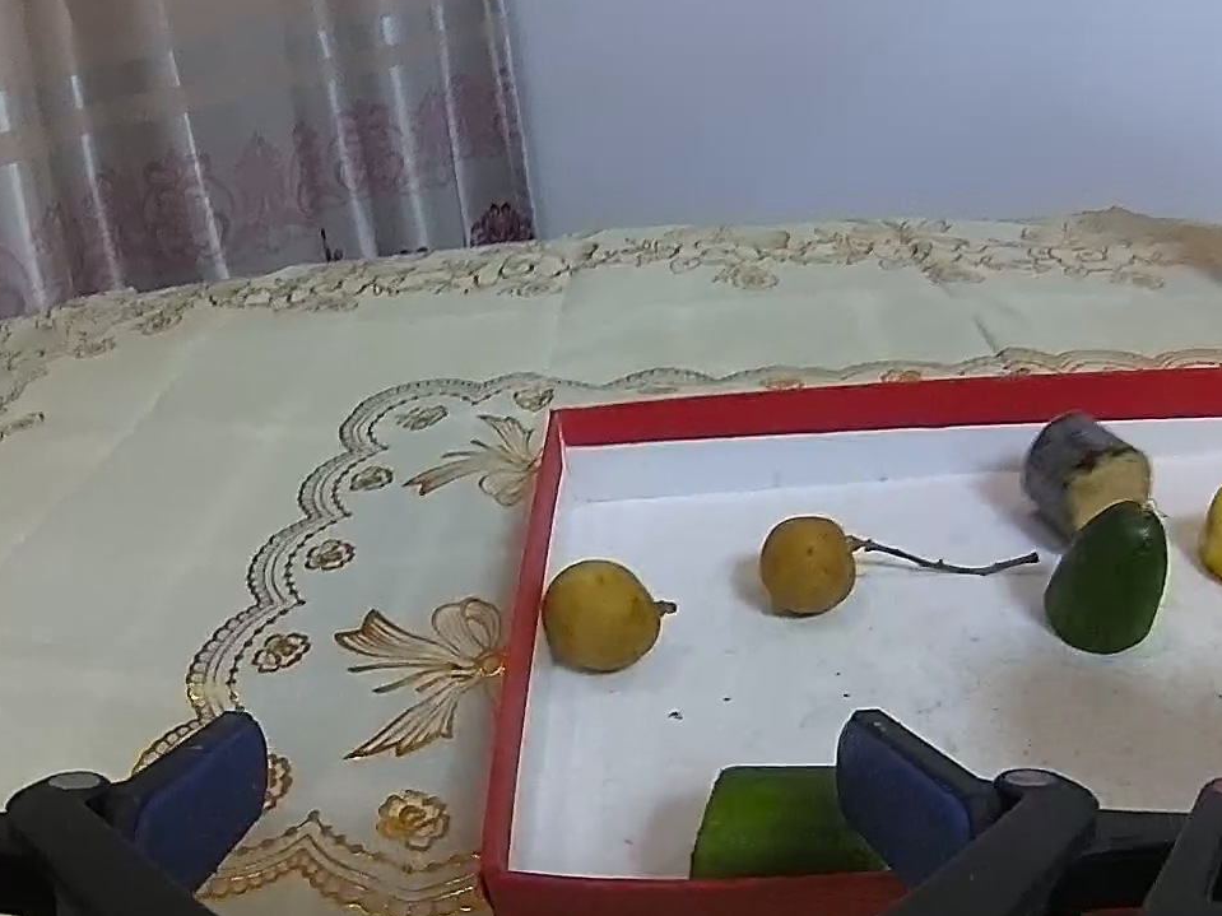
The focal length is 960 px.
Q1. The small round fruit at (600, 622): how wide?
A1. about 1.2 inches

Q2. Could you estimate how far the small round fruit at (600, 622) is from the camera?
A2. about 9.4 inches

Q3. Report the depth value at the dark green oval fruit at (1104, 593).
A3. about 8.5 inches

